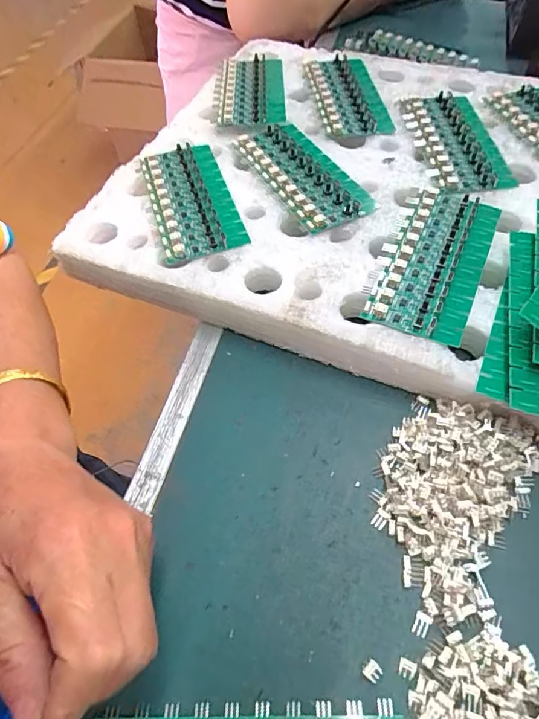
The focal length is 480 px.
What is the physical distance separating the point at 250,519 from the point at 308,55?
0.477 meters

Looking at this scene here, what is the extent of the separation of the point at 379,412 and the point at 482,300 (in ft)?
0.327

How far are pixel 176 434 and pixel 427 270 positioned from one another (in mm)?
199

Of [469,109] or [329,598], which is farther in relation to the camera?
[469,109]

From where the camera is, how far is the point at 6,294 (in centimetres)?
31.7

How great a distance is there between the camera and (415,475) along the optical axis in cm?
27.7

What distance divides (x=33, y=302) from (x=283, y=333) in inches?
6.79

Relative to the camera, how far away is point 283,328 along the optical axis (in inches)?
12.57

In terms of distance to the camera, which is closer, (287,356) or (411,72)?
(287,356)

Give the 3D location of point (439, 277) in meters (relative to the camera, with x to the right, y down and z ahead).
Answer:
(0.112, -0.054, 0.318)

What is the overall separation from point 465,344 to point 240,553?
18.4 centimetres

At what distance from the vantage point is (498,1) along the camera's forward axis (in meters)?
0.583

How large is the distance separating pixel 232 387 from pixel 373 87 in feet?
1.118

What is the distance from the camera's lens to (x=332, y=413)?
311 mm

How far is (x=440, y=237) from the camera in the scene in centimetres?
34.3

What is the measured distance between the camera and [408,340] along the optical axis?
0.298 metres

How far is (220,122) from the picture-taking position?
437mm

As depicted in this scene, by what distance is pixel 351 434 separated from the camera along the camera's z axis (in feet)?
0.987

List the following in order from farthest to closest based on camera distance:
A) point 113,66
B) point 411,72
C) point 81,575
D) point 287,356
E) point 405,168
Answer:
point 113,66 > point 411,72 > point 405,168 > point 287,356 > point 81,575

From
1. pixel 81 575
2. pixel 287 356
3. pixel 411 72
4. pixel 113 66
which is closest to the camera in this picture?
pixel 81 575

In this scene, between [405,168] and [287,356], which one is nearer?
[287,356]

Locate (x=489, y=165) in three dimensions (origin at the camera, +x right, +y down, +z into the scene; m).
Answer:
(0.175, -0.154, 0.383)

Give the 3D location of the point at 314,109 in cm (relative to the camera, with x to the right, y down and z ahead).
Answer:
(4.2, -23.2, 44.7)
